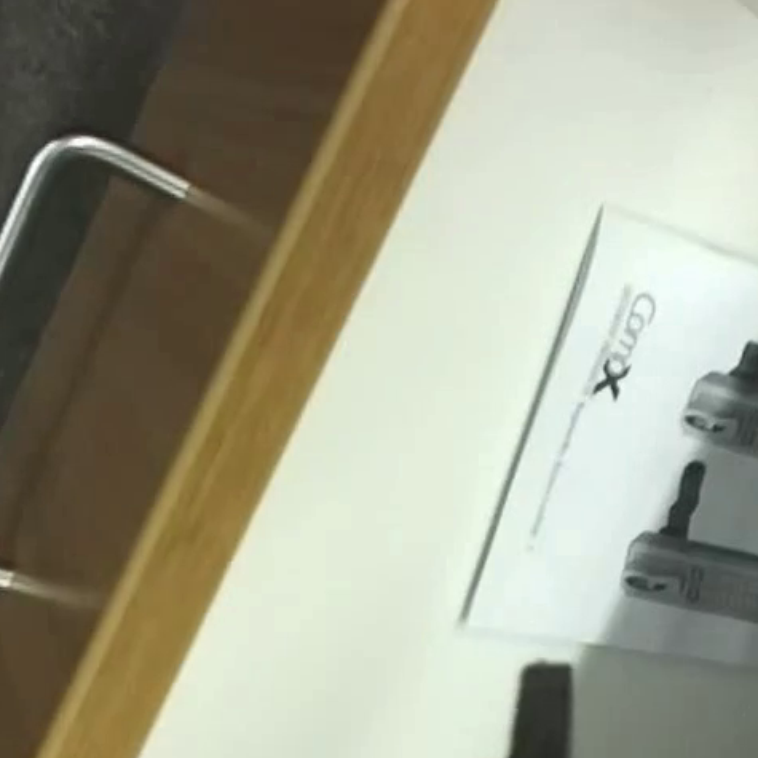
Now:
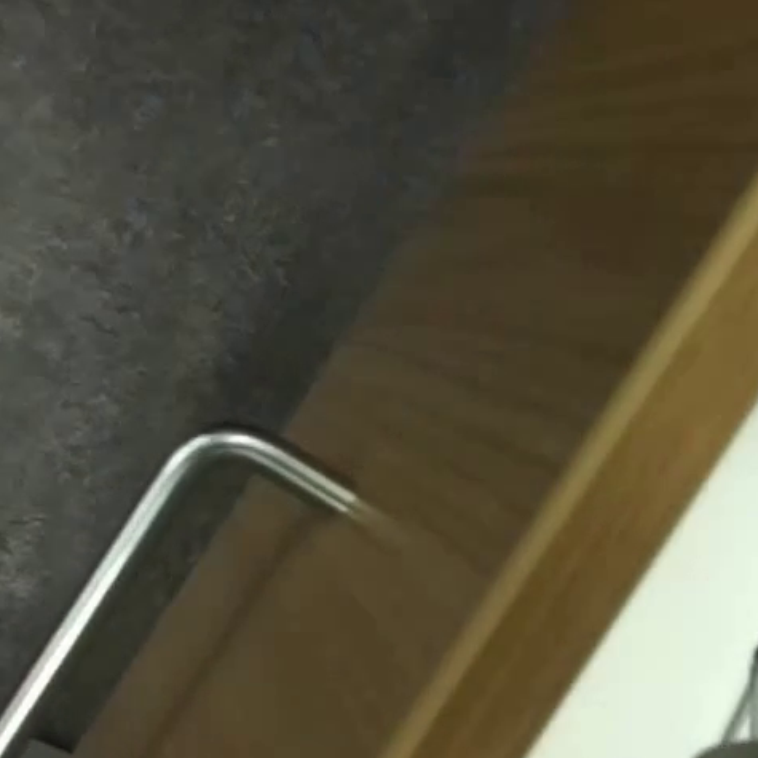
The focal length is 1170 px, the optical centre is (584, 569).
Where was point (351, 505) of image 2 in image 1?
[187, 191]
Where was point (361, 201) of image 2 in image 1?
out of view
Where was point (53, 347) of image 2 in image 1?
out of view
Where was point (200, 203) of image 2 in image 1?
out of view
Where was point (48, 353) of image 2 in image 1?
out of view
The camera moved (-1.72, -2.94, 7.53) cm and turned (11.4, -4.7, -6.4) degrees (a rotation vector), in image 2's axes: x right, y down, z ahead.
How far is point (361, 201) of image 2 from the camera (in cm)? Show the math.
In image 1: out of view, so can't triangulate
Depth ≈ 93.5 cm
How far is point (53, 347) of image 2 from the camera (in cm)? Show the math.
In image 1: out of view, so can't triangulate
Depth ≈ 88.6 cm
